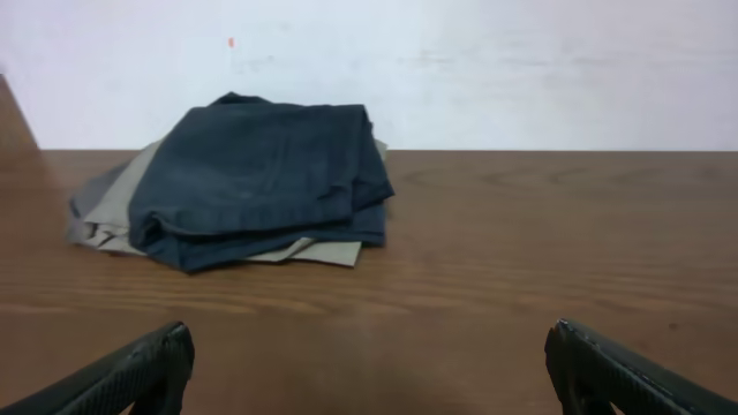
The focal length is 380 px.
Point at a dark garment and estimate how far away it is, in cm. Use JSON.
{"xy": [265, 178], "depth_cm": 38.7}
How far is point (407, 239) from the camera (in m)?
0.409
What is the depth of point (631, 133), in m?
0.600
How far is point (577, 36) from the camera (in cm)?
52.5
